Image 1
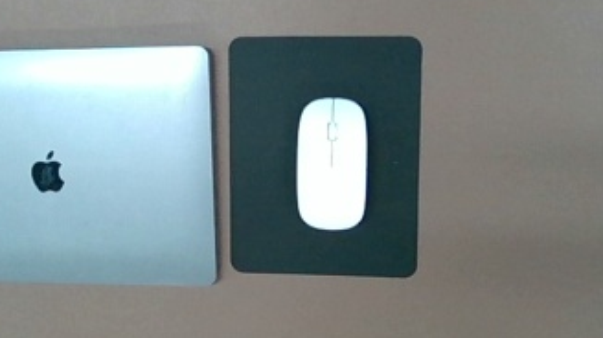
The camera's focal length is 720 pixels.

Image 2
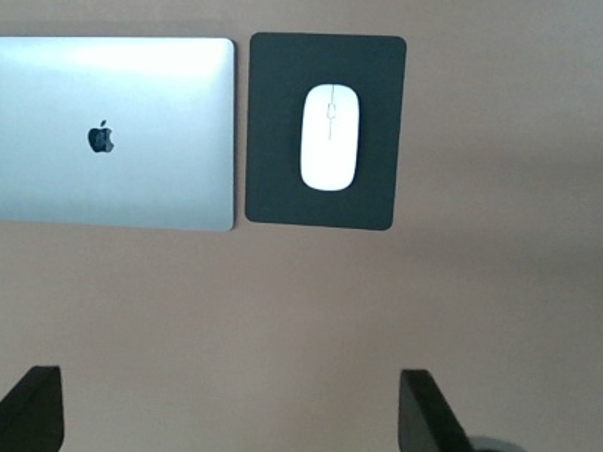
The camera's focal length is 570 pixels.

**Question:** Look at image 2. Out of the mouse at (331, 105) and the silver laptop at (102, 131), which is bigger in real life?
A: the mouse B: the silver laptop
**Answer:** B

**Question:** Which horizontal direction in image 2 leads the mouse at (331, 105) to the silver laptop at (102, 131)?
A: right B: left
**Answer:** B

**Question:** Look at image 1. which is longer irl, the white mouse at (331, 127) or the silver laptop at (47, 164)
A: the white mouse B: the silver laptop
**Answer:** B

